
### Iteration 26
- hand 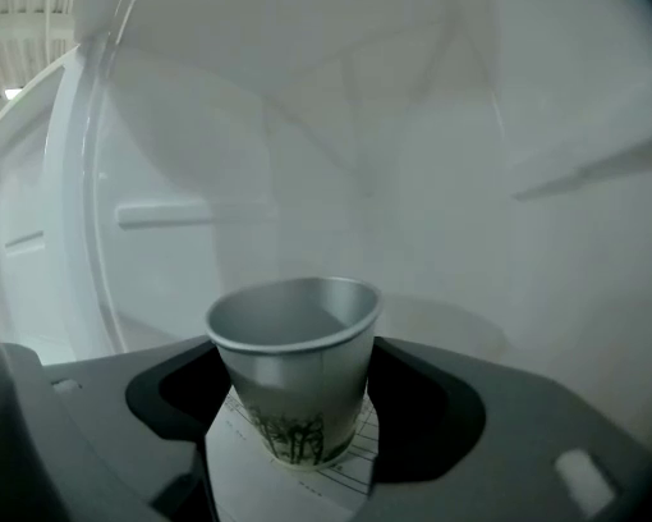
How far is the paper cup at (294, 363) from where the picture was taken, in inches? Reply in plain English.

The paper cup at (294, 363) lies at roughly 2.2 in from the camera.


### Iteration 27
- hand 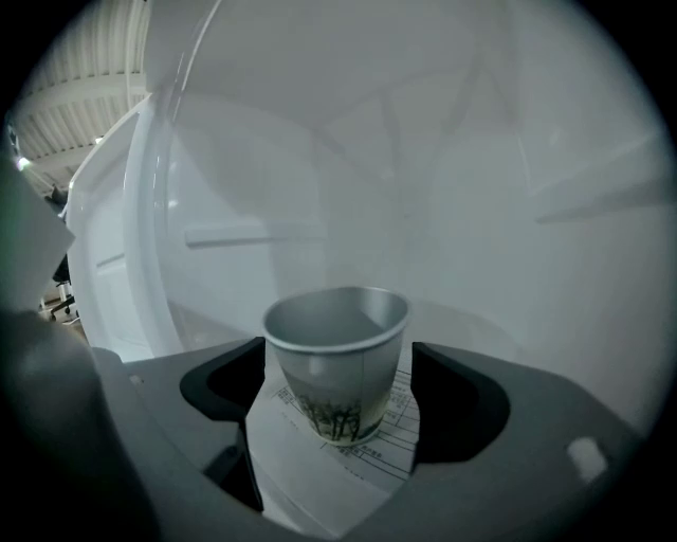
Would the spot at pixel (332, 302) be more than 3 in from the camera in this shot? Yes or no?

Yes

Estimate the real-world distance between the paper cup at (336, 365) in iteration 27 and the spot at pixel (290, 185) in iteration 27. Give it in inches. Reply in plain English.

The distance separating the paper cup at (336, 365) in iteration 27 and the spot at pixel (290, 185) in iteration 27 is roughly 19.7 in.

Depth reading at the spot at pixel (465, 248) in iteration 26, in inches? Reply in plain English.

The distance between the lens and the spot at pixel (465, 248) in iteration 26 is 11.1 in.

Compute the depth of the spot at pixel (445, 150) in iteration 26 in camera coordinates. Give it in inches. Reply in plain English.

Looking through the camera, the spot at pixel (445, 150) in iteration 26 is about 10.5 in away.

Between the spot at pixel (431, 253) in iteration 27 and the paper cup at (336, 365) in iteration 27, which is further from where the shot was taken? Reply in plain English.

When the paper cup at (336, 365) in iteration 27 and the spot at pixel (431, 253) in iteration 27 are compared by camera distance, the farther is the spot at pixel (431, 253) in iteration 27.

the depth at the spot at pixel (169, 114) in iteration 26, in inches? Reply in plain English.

The spot at pixel (169, 114) in iteration 26 sits 11.2 in from the camera.

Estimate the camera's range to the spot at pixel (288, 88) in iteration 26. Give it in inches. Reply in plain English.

The camera depth at the spot at pixel (288, 88) in iteration 26 is 15.6 in.

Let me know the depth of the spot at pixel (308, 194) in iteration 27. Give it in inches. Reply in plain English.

The depth of the spot at pixel (308, 194) in iteration 27 is 19.2 in.

